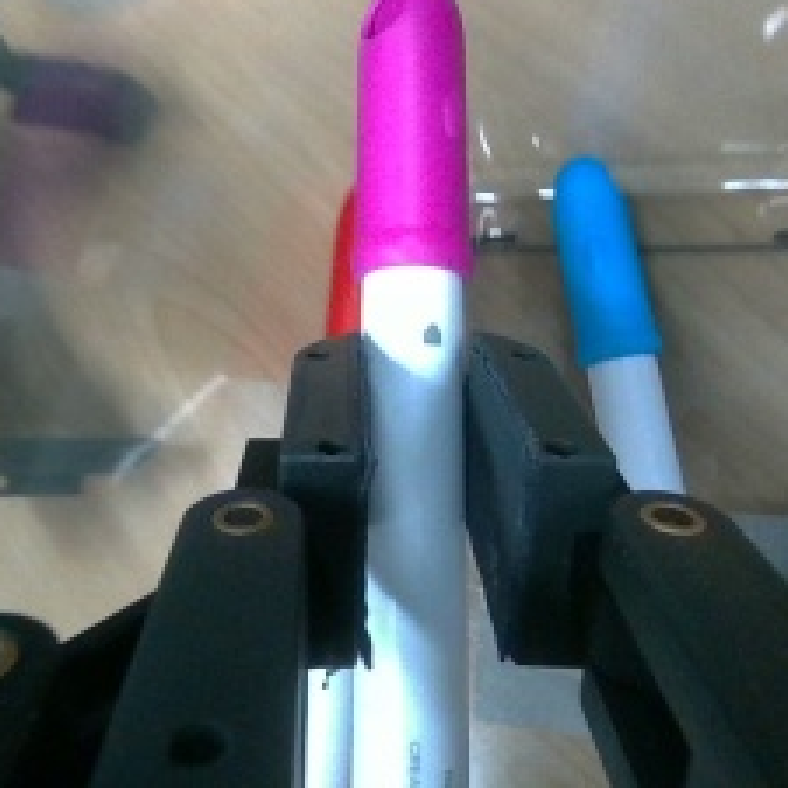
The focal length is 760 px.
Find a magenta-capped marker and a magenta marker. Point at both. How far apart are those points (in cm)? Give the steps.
Magenta-capped marker: pixel (415, 113), depth ≈ 10.8 cm
Magenta marker: pixel (415, 260), depth ≈ 10.2 cm
Difference in the image plane ≈ 2.2 cm
Depth difference = 10.8 - 10.2 = 0.6 cm
Straight-line distance = √(difference in the image plane² + depth difference²) = √(2.2² + 0.6²) = 2.3 cm
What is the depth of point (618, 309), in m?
0.160
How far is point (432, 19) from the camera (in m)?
0.113
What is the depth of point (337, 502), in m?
0.079
